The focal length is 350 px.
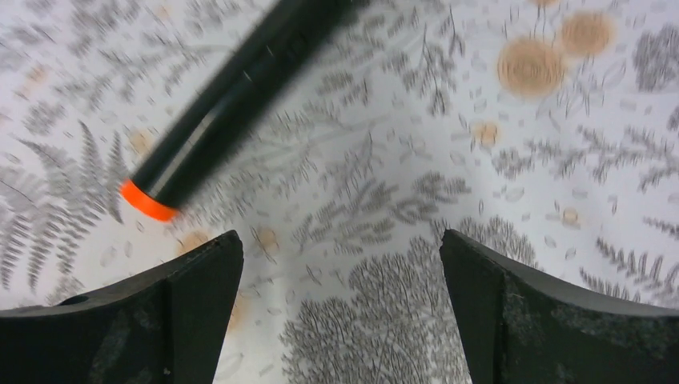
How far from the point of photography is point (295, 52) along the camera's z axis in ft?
0.670

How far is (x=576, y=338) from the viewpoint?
63 millimetres

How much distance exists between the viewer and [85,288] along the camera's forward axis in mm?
209

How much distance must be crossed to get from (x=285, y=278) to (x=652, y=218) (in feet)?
0.690

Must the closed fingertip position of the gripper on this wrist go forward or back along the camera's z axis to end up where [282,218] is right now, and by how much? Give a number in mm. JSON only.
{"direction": "forward", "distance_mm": 58}

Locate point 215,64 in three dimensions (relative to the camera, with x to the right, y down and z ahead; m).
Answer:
(-0.085, -0.088, 0.230)

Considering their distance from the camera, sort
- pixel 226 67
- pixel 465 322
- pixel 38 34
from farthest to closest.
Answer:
1. pixel 38 34
2. pixel 226 67
3. pixel 465 322

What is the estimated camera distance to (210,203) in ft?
0.698

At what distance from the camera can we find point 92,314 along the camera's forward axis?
0.064m

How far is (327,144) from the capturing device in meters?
0.214

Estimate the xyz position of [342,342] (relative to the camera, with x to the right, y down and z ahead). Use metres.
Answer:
(0.000, 0.082, 0.193)

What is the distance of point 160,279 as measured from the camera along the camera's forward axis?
0.092m

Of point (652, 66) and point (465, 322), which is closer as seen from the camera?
point (465, 322)

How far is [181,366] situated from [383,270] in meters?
0.124

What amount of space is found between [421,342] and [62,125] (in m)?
0.268

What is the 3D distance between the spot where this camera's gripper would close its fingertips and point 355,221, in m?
0.056

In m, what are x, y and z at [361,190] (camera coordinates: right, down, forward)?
(0.011, -0.003, 0.207)

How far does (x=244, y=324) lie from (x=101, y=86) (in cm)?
18.8

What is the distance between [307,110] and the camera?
0.219m

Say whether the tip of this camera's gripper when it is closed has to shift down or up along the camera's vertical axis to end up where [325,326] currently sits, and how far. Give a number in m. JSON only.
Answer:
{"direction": "down", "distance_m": 0.055}

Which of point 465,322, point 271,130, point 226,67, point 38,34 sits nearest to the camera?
point 465,322

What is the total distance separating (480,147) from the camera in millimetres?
206

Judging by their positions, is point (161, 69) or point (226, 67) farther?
point (161, 69)

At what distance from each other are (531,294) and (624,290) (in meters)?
0.153

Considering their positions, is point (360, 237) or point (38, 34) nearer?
point (360, 237)

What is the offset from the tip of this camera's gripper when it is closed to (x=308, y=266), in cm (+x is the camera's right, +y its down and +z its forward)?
(-1.9, 2.3, 5.2)

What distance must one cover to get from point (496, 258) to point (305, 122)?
5.73 inches
